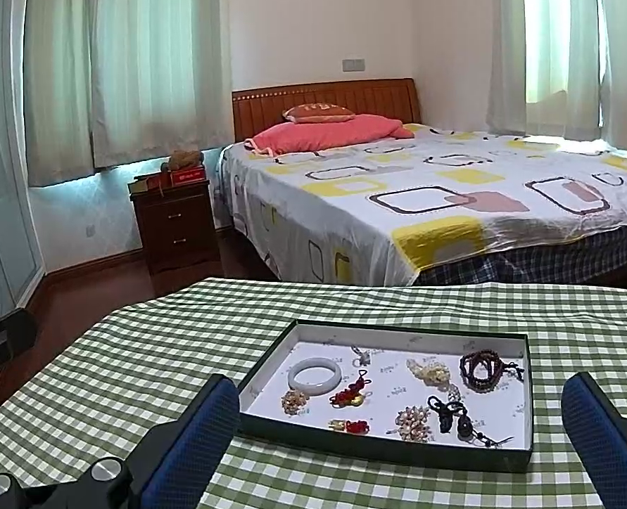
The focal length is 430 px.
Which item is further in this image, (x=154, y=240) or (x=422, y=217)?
(x=154, y=240)

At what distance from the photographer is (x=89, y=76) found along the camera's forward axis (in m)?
2.231

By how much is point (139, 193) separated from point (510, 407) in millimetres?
2266

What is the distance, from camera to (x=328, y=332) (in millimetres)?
623

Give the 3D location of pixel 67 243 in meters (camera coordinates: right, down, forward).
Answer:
(-1.647, -0.077, 2.541)

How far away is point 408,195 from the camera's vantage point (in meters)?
1.126

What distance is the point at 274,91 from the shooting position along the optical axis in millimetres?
2726

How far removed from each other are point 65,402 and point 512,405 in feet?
2.036

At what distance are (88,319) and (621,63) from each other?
9.193 ft

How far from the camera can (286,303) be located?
77.3 cm

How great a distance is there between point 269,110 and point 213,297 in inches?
83.41

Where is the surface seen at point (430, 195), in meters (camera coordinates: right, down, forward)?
(0.305, -0.157, 1.109)

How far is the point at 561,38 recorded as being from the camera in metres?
1.669

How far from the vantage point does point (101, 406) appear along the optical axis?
0.542m

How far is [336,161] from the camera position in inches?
74.28

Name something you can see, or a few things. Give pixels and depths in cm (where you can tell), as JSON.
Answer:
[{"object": "pale white jade bangle", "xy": [315, 372]}, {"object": "black corded pendant", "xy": [453, 415], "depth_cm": 44.3}]

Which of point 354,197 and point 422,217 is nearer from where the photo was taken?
point 422,217

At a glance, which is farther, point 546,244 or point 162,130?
point 162,130
